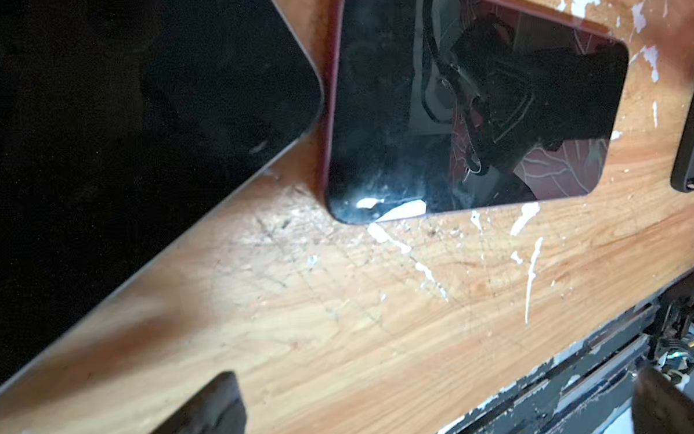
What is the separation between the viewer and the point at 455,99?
12.5cm

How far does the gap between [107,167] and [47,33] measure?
0.025m

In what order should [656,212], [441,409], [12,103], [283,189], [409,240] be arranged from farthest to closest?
1. [656,212]
2. [441,409]
3. [409,240]
4. [283,189]
5. [12,103]

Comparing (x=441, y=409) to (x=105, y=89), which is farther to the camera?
(x=441, y=409)

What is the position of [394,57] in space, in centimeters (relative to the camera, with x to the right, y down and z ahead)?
(1.4, -4.4, 11.1)

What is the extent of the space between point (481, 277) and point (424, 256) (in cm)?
4.0

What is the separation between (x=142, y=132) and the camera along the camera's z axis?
93mm

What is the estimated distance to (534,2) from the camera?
0.437 ft

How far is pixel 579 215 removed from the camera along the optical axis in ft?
0.661

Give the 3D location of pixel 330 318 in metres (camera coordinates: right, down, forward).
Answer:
(-0.004, 0.032, 0.146)

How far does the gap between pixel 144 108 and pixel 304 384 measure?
0.334 feet

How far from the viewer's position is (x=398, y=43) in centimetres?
10.9

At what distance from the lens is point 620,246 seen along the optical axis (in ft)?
0.781

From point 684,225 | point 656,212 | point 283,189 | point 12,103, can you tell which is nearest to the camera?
point 12,103

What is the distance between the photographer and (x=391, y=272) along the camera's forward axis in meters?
0.151

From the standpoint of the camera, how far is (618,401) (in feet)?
1.116

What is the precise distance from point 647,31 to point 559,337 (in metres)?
0.178

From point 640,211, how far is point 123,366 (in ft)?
0.932

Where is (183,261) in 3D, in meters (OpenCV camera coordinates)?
(-0.041, 0.010, 0.116)

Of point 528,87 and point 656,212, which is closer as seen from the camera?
point 528,87

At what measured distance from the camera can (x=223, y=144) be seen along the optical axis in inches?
3.97

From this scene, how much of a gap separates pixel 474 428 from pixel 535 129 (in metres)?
0.167
